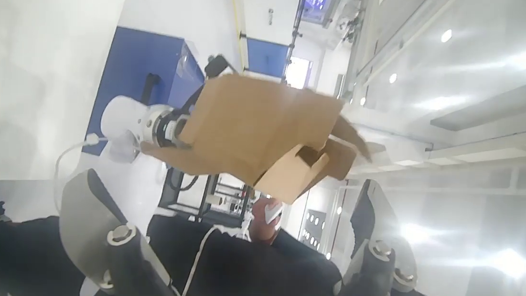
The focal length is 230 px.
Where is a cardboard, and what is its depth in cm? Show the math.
Pixel: (276, 137)
Opposite edges: (245, 183), (275, 82)
Size in pixels = sqrt((275 - 245)^2 + (183 - 82)^2) = 105 px
True size ≈ 8.1 cm
Depth = focal length * true size / size in pixels = 230 * 8.1 / 105 = 17.7 cm
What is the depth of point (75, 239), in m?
0.078
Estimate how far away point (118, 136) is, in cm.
34.9
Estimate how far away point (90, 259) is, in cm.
7.7
